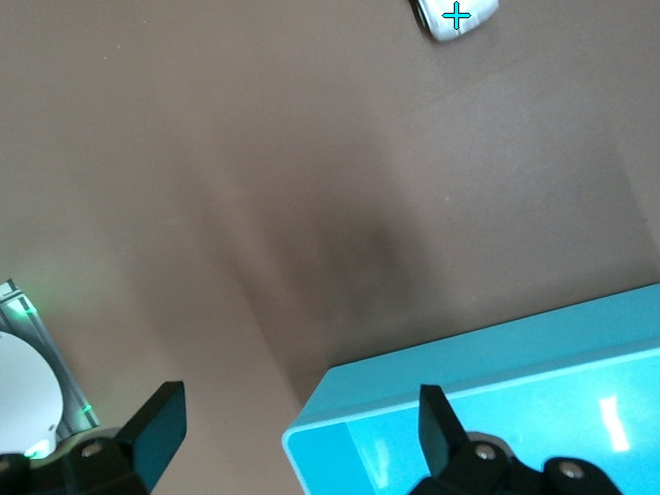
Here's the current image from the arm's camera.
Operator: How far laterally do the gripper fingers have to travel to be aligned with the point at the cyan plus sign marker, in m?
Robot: 0.104 meters right.
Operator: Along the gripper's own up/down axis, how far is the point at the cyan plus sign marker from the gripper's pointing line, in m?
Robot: 0.216 meters up.
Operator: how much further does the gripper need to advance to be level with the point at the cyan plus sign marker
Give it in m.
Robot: 0.154 meters.
